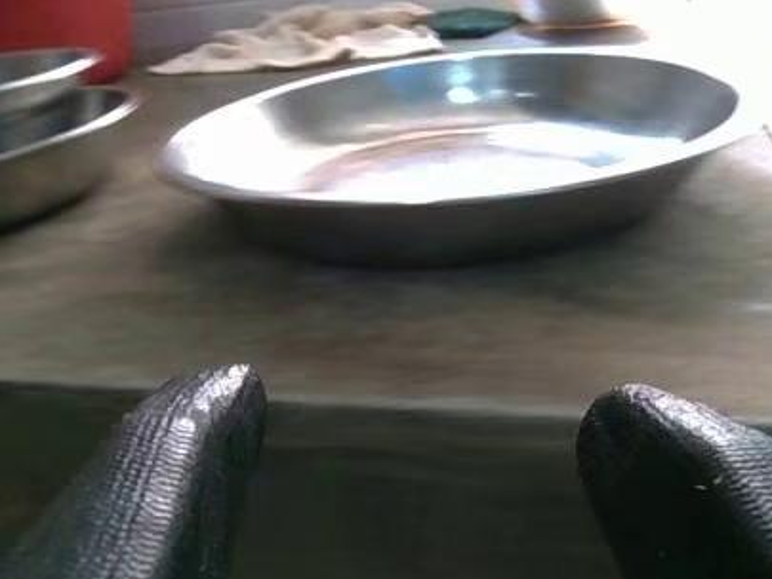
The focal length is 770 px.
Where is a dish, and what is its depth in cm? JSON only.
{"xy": [452, 143], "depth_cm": 30.7}
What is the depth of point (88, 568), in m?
0.06
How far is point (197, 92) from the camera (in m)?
0.50
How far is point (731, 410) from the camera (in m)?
0.14
